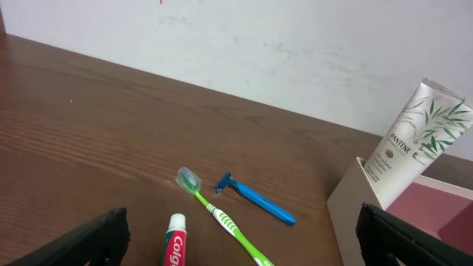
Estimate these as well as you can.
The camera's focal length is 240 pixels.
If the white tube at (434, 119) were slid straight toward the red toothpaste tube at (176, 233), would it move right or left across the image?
left
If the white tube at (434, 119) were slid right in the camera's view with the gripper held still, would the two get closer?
no
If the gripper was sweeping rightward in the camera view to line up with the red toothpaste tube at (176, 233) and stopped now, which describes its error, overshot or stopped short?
overshot
